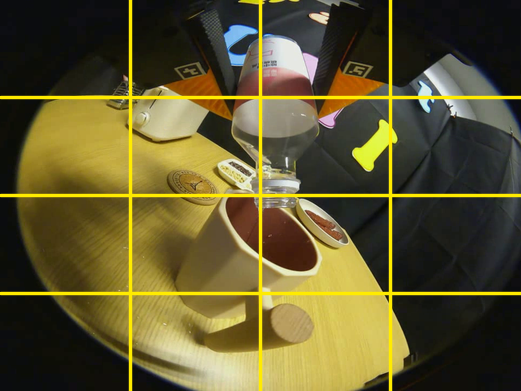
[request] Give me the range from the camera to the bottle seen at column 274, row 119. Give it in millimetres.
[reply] 95
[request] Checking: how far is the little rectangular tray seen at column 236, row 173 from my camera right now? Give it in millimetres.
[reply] 411
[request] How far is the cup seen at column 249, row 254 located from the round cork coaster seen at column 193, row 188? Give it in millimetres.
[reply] 251
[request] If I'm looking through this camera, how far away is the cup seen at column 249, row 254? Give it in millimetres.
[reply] 80
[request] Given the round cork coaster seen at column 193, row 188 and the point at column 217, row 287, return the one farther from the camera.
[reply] round cork coaster seen at column 193, row 188
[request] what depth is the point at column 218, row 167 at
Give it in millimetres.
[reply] 420
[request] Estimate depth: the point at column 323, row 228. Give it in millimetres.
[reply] 488
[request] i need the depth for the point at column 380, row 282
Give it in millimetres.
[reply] 628
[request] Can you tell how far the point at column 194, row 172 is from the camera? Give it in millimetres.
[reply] 343
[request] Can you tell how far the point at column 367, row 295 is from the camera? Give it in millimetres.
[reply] 317
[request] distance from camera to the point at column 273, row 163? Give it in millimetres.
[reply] 108
